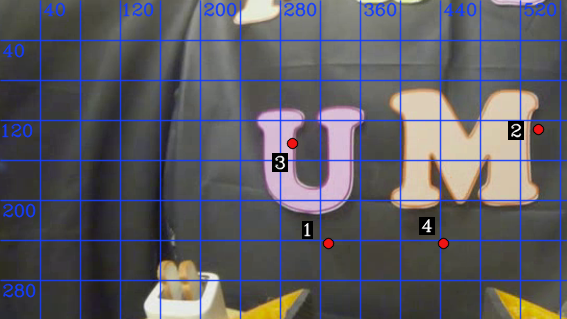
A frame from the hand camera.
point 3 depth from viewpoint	93.2 cm.
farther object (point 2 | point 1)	Point 1.
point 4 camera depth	72.1 cm.
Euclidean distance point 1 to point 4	29.3 cm.
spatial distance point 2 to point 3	64.0 cm.
